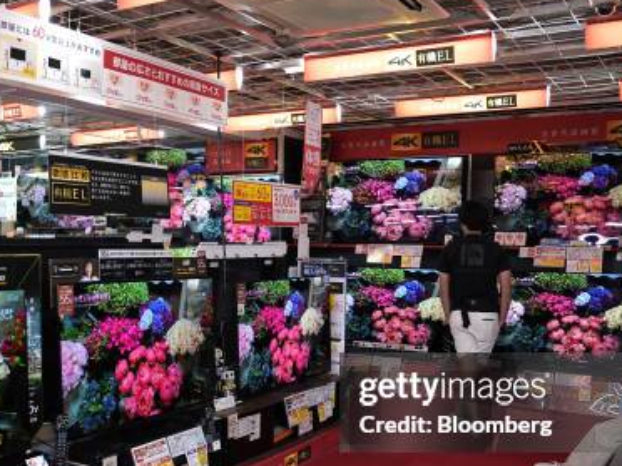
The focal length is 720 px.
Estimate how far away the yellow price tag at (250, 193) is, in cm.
519.1
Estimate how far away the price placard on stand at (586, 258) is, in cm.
668.0
